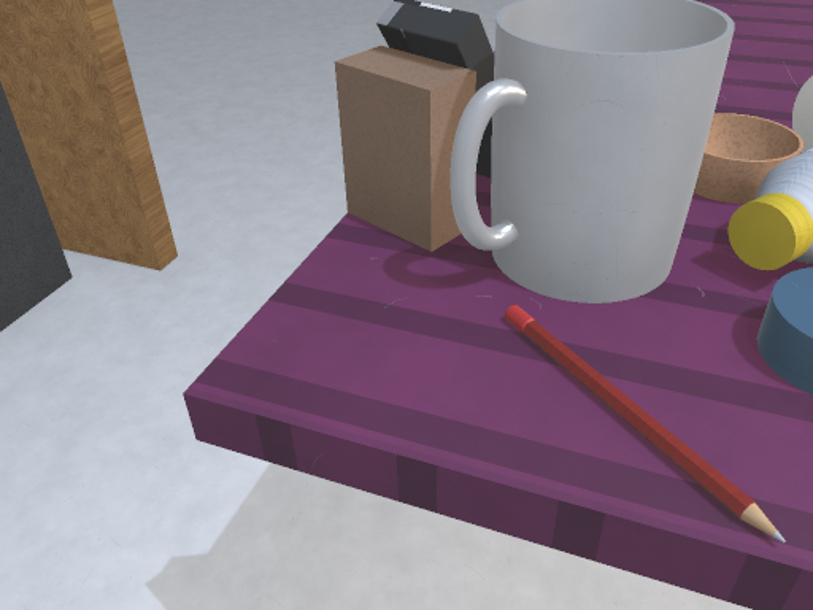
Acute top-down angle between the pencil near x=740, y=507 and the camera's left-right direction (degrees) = 60 degrees
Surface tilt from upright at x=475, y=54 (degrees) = 0 degrees
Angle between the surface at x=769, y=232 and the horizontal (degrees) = 90 degrees
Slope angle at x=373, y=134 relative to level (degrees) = 90 degrees
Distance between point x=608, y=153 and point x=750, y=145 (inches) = 7 in
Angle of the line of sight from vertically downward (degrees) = 53 degrees
